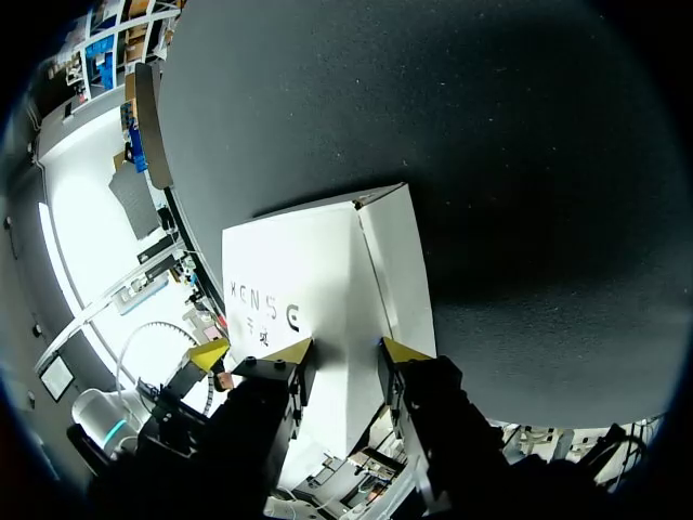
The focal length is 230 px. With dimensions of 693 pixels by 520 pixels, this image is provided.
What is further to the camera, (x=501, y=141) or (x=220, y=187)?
(x=220, y=187)

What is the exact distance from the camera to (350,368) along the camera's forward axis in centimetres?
9.7

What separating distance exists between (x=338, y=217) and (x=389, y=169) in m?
0.042

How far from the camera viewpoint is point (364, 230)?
9.3cm

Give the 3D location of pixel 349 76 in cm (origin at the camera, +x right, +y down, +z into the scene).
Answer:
(0.0, -10.0, 9.4)

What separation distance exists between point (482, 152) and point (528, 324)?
3.78 inches

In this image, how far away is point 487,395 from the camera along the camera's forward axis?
0.461ft

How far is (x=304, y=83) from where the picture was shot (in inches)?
4.39

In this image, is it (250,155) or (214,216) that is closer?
(250,155)

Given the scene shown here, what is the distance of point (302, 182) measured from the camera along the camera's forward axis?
0.160 meters

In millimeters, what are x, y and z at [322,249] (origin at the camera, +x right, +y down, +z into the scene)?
(-12, -5, 103)

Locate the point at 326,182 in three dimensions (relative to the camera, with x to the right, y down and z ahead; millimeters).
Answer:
(-15, -52, 145)

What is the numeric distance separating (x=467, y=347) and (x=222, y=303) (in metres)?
1.355

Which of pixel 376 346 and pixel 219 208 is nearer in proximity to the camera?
pixel 376 346

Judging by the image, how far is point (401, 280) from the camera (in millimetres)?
110

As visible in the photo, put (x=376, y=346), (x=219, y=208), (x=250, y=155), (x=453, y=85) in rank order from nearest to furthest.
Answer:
1. (x=453, y=85)
2. (x=376, y=346)
3. (x=250, y=155)
4. (x=219, y=208)

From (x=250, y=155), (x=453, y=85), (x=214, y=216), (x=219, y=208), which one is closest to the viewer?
(x=453, y=85)

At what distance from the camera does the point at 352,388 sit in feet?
0.323

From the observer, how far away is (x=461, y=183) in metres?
0.092

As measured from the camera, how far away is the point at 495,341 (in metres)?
0.117

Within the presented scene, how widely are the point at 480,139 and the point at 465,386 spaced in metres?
0.180

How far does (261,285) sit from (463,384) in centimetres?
17.8

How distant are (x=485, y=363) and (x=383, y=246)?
0.388 feet
